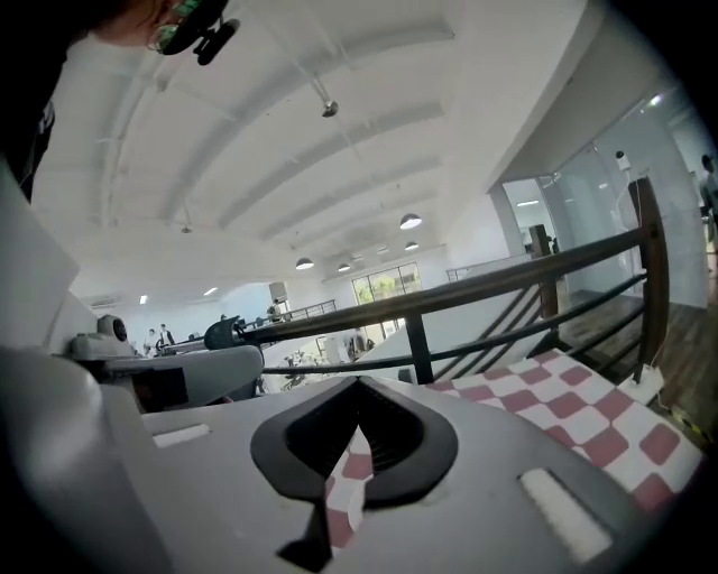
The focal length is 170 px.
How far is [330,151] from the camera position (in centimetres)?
255.0

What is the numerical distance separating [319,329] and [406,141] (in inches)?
146.37

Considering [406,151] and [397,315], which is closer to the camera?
[397,315]

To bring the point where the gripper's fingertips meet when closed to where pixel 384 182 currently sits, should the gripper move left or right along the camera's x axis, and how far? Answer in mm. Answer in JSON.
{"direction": "right", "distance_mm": 570}

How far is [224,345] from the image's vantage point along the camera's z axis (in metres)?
0.652

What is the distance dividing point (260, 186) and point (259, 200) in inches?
15.19

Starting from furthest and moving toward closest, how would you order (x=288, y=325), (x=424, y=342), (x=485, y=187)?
(x=485, y=187) > (x=288, y=325) > (x=424, y=342)

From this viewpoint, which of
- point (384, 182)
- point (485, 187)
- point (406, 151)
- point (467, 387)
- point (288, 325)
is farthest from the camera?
point (384, 182)

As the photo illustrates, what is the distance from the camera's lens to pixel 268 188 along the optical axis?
2965 millimetres

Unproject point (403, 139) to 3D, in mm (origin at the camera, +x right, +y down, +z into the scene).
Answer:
(799, -2825, 2531)

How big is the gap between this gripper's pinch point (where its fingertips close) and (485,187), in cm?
343.3

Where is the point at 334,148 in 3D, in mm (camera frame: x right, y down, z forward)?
(-465, -2525, 2507)

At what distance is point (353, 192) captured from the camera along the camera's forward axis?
3.812 meters

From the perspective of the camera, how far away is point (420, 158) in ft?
10.037

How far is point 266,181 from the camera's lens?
2750 millimetres

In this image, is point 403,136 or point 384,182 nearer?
point 403,136

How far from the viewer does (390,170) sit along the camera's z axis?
3.348 m

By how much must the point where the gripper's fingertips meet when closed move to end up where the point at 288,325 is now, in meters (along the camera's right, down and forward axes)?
(-0.299, 0.102, 0.574)

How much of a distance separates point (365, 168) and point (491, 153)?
2426 millimetres

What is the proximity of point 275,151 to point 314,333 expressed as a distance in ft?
10.532

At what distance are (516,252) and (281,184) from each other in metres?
4.613

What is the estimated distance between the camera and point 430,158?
3074 mm

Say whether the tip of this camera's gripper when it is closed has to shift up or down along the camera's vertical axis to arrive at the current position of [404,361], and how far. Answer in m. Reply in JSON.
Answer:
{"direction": "down", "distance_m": 0.214}

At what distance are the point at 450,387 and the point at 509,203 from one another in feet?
11.562

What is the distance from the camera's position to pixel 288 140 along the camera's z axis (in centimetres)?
210.5

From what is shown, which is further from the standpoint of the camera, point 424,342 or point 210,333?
point 210,333

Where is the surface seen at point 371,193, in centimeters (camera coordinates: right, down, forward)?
(27.8, -242.2, 393.5)
